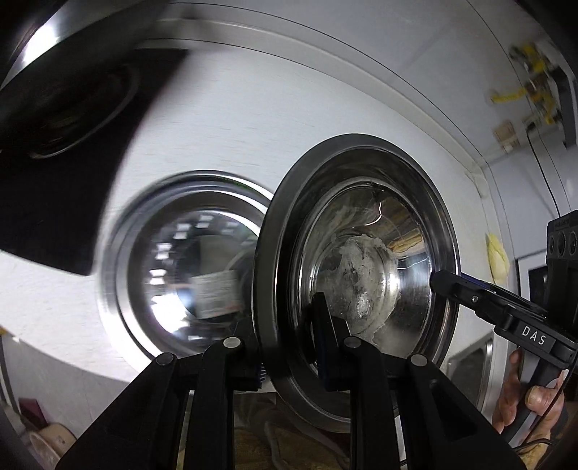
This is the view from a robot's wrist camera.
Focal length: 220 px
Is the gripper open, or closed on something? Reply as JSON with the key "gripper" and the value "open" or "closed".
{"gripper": "closed"}
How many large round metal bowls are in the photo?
There are two large round metal bowls.
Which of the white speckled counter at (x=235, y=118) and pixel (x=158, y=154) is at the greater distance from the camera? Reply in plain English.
That's the white speckled counter at (x=235, y=118).
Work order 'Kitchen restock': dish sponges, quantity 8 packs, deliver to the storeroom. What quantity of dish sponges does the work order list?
8 packs
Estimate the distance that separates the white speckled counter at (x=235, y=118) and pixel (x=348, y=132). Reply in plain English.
My estimate is 197 mm.
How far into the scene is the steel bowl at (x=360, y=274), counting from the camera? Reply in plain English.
The camera is 163 mm from the steel bowl at (x=360, y=274).
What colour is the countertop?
White
